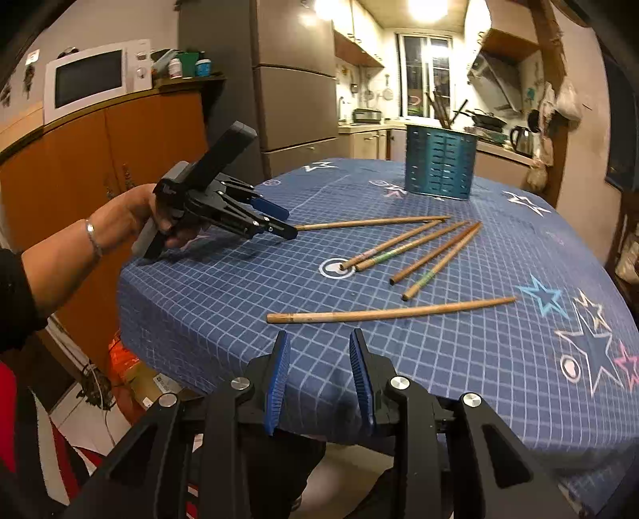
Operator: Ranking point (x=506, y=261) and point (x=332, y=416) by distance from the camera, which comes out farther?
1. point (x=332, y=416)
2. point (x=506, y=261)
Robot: 2. point (x=506, y=261)
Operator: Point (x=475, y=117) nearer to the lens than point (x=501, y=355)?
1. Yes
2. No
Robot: 2. No
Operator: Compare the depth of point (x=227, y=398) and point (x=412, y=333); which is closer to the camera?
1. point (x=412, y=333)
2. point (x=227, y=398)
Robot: 2. point (x=227, y=398)
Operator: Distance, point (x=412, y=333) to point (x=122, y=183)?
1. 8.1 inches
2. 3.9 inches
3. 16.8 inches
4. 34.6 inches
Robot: 4. 34.6 inches
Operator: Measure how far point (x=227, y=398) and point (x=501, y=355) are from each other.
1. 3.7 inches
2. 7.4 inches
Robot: 2. 7.4 inches
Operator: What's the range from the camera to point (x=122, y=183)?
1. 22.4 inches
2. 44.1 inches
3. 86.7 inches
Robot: 1. 22.4 inches
